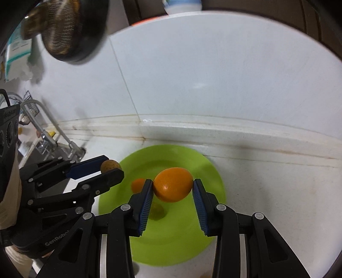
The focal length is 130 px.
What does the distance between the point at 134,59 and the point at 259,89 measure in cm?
20.9

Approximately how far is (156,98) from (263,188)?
10.22 inches

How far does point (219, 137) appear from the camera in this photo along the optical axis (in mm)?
250

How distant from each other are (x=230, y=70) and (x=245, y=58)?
0.106ft

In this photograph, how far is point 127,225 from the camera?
65mm

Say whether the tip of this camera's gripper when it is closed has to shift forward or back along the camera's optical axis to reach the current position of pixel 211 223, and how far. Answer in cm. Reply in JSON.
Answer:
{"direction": "back", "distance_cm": 6.1}

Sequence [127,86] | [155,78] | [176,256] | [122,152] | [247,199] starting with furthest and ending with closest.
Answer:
[122,152] → [127,86] → [155,78] → [247,199] → [176,256]

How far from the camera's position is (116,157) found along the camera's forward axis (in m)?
0.298

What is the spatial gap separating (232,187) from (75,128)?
0.521 m

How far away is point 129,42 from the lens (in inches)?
6.13

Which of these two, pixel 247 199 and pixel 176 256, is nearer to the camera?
pixel 176 256

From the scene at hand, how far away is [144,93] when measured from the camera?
23.4cm

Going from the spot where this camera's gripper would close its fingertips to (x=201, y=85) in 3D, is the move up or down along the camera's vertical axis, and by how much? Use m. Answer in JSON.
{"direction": "up", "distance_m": 0.136}

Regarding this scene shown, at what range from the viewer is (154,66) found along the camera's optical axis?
0.612 ft

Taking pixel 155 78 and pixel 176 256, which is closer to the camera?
pixel 176 256

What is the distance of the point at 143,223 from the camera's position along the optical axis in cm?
7.3

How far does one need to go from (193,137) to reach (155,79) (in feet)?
0.453

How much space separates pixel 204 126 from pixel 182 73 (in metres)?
0.107

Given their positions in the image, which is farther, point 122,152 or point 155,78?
point 122,152

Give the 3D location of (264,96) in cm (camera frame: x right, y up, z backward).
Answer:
(15.1, 8.3, -16.8)

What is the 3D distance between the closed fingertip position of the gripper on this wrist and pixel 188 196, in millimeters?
89

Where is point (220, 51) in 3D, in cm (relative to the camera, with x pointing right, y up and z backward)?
(6.7, 13.4, -14.0)

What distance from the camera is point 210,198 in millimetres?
89

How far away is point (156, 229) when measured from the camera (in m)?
0.175

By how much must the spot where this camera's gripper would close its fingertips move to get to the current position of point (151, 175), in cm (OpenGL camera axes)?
(-4.1, -1.6, -11.3)

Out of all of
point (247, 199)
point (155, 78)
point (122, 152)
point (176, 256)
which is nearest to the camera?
point (176, 256)

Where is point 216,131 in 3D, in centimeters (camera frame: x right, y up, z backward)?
(8.3, 3.0, -24.1)
